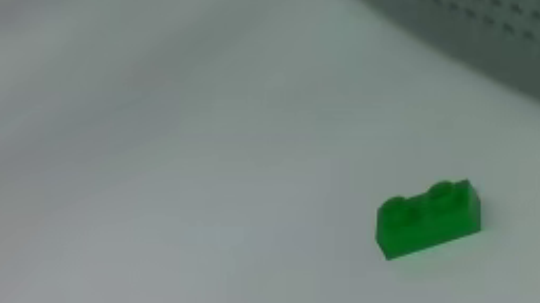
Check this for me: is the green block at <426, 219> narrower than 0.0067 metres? No
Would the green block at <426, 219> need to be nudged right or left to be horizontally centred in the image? Left
